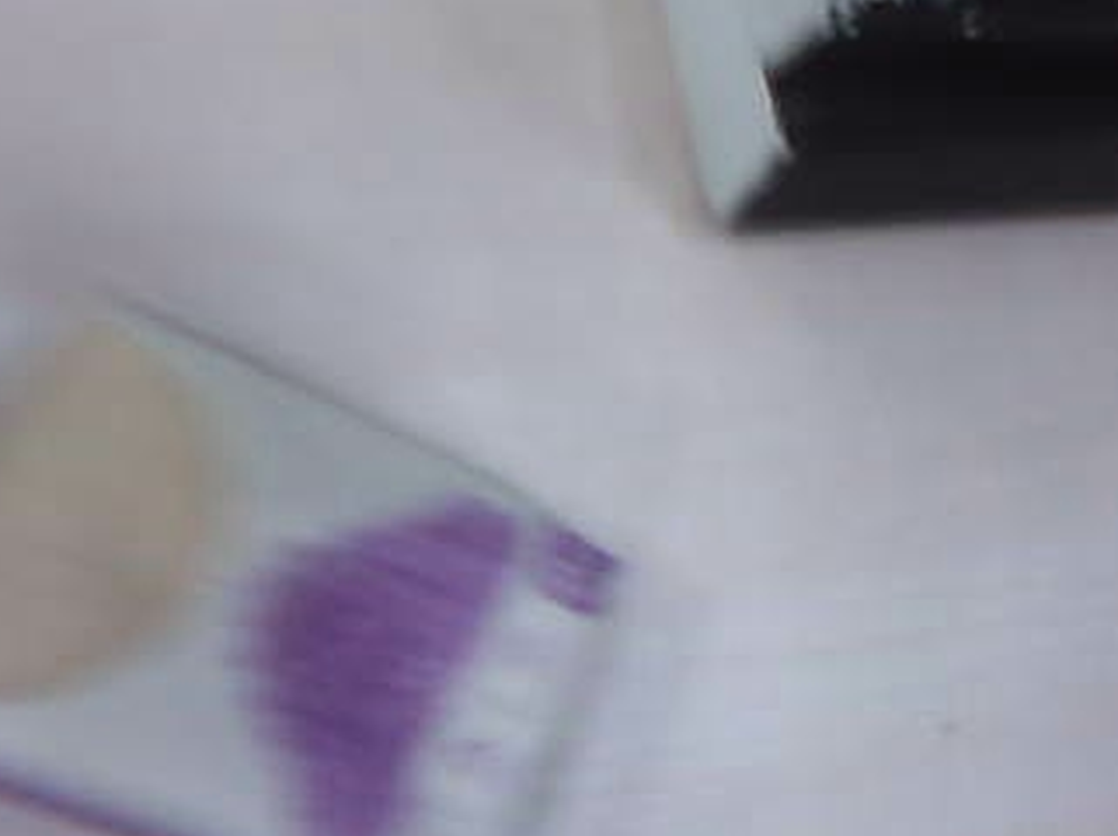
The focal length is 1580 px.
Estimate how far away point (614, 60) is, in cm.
26.2
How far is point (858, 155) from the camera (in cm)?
24.3
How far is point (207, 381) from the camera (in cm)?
19.7
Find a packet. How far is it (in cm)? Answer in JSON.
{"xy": [172, 625], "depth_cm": 18.4}
